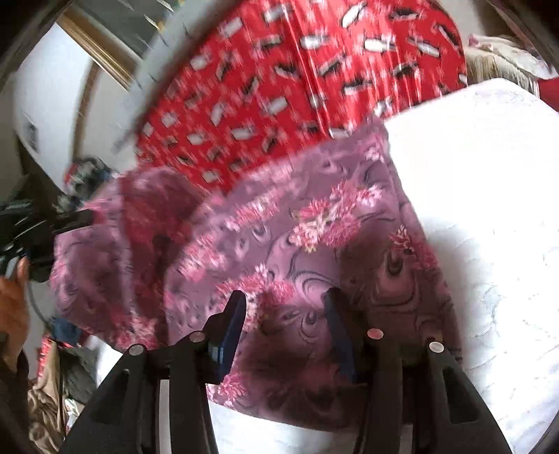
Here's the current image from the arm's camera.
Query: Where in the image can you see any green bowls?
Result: no green bowls in view
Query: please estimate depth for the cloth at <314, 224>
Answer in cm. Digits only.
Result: 15.1
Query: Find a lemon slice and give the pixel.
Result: not in frame
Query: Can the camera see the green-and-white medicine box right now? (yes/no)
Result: no
